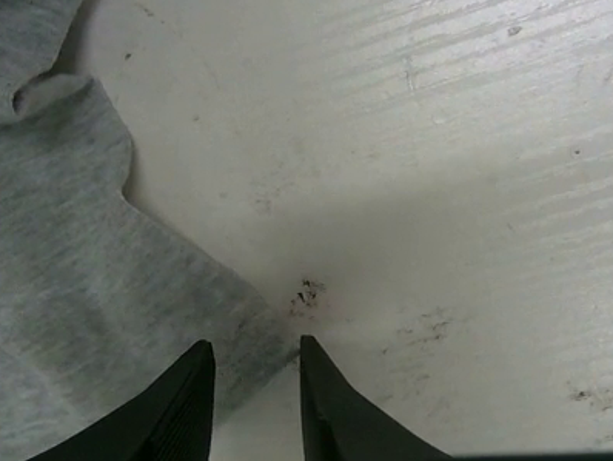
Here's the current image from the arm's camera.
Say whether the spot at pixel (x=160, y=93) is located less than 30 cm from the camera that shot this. yes
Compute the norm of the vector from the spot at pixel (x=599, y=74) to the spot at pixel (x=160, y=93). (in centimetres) approximately 10 cm
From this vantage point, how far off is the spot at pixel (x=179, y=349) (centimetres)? approximately 15 cm
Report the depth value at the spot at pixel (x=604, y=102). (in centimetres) approximately 13 cm
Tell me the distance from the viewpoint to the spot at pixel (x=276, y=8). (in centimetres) approximately 14 cm
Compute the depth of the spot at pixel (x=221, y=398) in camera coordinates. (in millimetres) approximately 159 mm
